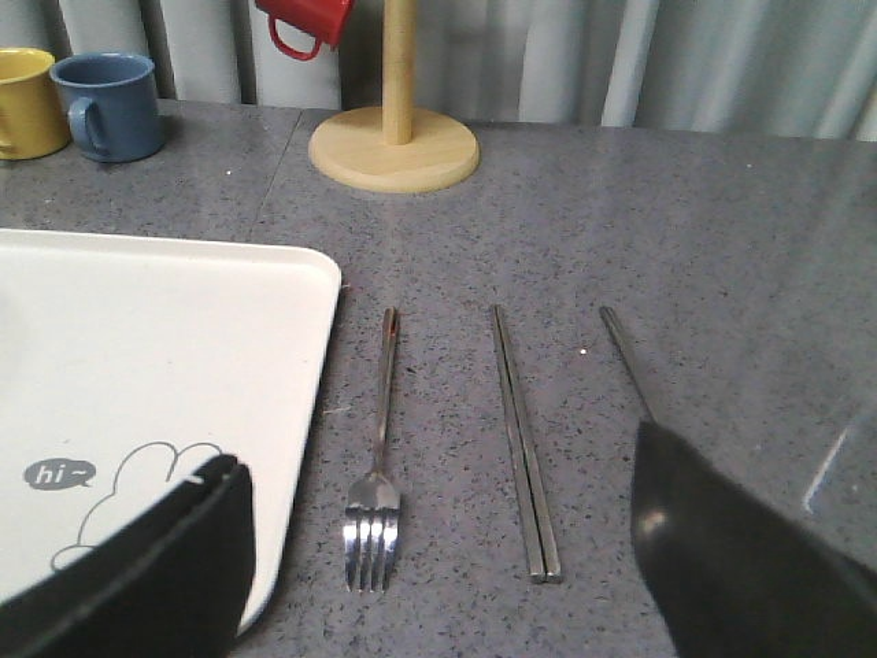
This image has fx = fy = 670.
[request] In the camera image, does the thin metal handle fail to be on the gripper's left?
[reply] Yes
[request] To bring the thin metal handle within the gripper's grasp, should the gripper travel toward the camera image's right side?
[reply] Yes
